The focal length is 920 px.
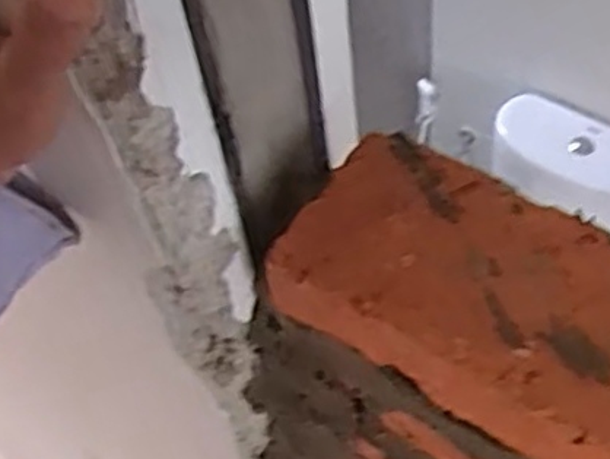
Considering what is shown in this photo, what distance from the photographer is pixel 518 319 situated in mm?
402

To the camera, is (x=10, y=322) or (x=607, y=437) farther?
(x=10, y=322)

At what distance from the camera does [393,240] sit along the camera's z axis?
16.81 inches

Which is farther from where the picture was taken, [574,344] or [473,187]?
[473,187]

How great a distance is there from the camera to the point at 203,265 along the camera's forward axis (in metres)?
0.44

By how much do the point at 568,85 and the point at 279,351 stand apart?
5.454 ft

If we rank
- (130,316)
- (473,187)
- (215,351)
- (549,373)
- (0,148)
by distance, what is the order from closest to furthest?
(0,148) < (549,373) < (473,187) < (215,351) < (130,316)

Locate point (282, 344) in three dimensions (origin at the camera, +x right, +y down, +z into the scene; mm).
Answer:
(-12, 61, 495)

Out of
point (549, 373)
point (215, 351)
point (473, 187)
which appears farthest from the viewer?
point (215, 351)

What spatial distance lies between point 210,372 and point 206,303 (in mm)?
80

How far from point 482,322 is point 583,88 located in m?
1.71

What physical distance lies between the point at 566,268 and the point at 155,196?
7.35 inches

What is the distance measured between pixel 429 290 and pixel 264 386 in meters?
0.17

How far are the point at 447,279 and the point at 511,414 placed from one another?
6.5 centimetres

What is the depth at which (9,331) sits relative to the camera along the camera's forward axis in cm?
156.7

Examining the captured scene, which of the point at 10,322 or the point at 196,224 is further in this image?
the point at 10,322

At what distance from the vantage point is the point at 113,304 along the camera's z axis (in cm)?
148.8

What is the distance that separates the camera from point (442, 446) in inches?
18.36

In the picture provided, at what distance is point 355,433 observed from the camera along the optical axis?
52.4 centimetres

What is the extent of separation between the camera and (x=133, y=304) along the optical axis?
4.869 feet

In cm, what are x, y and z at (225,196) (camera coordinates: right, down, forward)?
(-3.5, -1.5, 41.2)

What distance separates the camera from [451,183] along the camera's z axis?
44.2 cm

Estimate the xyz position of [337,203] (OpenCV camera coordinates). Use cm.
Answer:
(1.6, -1.2, 43.9)
